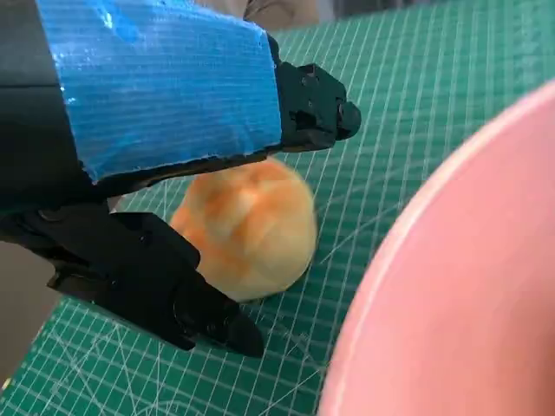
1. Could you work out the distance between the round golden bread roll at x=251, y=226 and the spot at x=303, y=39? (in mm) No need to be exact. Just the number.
228
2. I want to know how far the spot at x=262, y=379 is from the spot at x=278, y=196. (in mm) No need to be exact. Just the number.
82
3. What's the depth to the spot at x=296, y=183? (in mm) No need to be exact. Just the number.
157
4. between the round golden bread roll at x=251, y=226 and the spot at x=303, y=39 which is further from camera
spot at x=303, y=39
